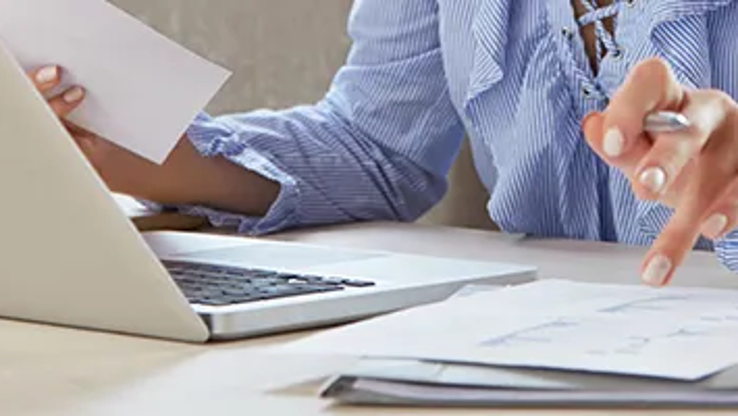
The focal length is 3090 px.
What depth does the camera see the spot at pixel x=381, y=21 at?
2.43 m
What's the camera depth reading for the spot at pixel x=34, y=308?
1.63 m
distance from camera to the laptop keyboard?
1.72 m
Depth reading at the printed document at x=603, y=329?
1.49 m
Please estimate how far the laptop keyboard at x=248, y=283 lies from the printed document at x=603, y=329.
0.30 m
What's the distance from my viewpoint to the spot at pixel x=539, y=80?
2.17 m
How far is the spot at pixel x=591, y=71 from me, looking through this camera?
2.16 m
